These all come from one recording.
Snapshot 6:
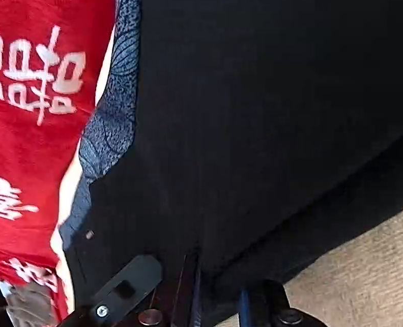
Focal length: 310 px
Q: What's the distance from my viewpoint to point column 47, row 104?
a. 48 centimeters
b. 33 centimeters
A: b
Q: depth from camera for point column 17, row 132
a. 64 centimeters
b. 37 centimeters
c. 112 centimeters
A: b
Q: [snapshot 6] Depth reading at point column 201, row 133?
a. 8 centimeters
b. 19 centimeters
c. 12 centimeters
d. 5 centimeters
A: c
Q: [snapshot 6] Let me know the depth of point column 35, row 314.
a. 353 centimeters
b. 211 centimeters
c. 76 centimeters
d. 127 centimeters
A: d
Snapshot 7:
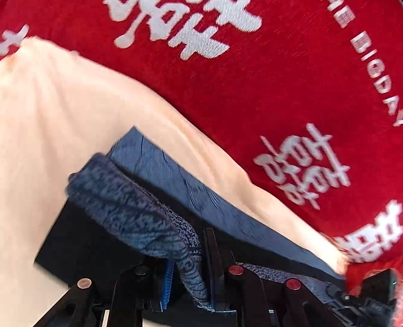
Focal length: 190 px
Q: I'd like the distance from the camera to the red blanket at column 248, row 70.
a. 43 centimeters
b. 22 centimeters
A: b
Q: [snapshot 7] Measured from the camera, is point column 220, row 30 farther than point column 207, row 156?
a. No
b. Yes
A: a
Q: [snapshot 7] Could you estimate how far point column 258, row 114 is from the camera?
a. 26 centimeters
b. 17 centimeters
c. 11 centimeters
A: a
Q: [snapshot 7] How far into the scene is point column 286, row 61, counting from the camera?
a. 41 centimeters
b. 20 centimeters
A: b
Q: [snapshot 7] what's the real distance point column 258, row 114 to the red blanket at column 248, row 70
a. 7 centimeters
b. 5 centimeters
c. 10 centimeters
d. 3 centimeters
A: a
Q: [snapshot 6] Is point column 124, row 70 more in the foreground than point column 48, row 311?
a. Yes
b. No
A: a
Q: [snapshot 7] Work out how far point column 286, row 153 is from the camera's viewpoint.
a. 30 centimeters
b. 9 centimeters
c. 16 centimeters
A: a
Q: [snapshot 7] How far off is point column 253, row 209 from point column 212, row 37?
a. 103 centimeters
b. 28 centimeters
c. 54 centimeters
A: b
